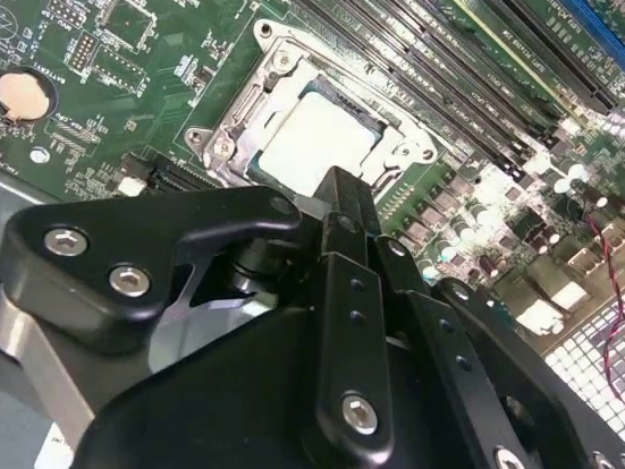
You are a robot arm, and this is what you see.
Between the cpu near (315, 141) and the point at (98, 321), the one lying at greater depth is the cpu near (315, 141).
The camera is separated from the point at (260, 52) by 18.7 centimeters.
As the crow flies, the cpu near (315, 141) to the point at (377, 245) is 9.1 centimeters.
